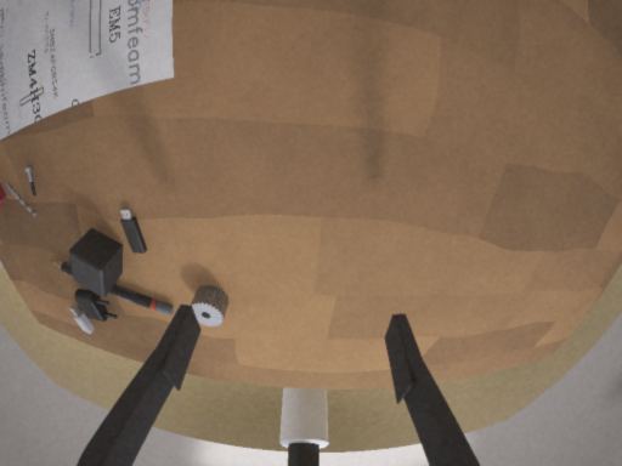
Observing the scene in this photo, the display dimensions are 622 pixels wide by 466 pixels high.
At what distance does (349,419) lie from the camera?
2.128m

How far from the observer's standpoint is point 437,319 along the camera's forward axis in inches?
8.06

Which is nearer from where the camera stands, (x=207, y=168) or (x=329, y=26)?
(x=329, y=26)

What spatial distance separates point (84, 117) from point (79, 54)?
0.138ft

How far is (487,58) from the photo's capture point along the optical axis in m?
0.098

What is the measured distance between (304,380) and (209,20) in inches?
12.36

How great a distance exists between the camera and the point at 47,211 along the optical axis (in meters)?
0.147

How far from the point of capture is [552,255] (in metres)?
0.169

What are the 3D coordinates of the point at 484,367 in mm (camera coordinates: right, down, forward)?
(229, 178, 269)

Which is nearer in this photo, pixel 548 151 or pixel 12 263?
pixel 548 151

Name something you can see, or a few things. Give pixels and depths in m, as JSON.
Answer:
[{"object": "gear", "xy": [210, 303], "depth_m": 0.168}, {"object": "bolt", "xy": [30, 169], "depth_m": 0.122}, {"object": "plug", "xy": [133, 232], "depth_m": 0.151}, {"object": "cube", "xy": [96, 261], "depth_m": 0.138}, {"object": "pen", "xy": [128, 294], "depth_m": 0.182}]

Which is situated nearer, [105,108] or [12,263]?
[105,108]

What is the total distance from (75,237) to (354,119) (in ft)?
0.748

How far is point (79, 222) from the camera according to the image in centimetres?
15.3

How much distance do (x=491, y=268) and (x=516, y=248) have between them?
0.027m

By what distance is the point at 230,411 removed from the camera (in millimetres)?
2078

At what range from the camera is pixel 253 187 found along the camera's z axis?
14.2cm

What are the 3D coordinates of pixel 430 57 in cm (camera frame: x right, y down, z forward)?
(5.9, -8.7, 10.2)
